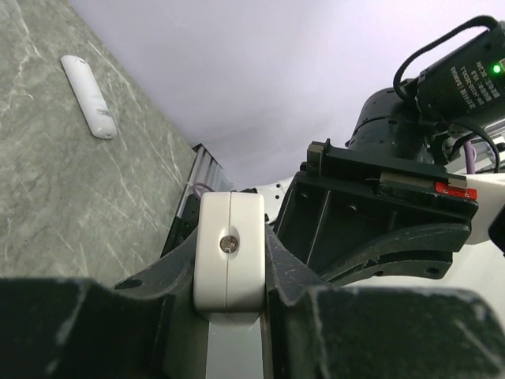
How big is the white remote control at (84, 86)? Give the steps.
Real size ≈ 14.5 cm
Edges: (71, 55), (107, 138)
Size in pixels = √((107 − 71)² + (138 − 55)²) = 90 px
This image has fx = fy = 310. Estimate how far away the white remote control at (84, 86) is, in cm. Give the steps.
Depth = focal length × real size ÷ size in pixels = 310 × 14.5 ÷ 90 = 49.9 cm
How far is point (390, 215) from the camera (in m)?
0.174
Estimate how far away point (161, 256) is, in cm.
48.9
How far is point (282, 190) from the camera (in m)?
0.503
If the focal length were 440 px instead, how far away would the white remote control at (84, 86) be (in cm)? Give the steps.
Depth = focal length × real size ÷ size in pixels = 440 × 14.5 ÷ 90 = 70.9 cm
